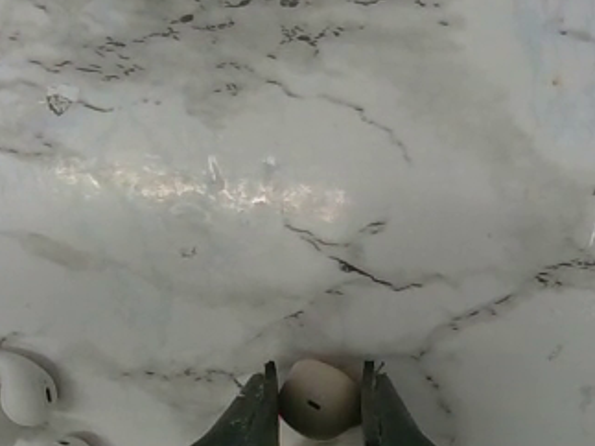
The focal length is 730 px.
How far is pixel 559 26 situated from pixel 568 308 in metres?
0.050

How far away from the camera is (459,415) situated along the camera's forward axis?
0.145 m

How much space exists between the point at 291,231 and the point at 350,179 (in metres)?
0.016

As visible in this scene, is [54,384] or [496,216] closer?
[496,216]

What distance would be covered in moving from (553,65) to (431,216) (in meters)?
0.034

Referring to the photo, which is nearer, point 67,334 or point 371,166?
point 371,166

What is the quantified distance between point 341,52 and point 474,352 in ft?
0.205

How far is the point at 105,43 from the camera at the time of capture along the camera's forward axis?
0.142 meters

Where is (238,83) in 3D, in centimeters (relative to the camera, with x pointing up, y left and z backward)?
(2.5, 1.1, -13.7)

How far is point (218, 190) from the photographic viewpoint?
14.5cm

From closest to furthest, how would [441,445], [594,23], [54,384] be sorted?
[594,23] < [441,445] < [54,384]

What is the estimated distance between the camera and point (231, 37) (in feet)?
0.442

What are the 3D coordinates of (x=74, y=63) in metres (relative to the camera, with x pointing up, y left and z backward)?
(0.030, 0.042, -0.145)

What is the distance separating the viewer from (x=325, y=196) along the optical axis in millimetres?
139

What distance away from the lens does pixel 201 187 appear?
0.145 meters

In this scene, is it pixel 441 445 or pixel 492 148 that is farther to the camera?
pixel 441 445

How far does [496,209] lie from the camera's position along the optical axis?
0.428ft

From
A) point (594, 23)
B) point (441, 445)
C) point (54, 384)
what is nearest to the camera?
point (594, 23)

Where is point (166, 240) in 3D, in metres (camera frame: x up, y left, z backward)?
(-0.004, 0.027, -0.151)

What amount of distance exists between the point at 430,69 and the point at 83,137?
0.070 m

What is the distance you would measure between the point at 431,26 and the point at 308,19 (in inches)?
0.85

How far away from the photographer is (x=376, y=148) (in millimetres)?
133

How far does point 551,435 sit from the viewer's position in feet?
0.462
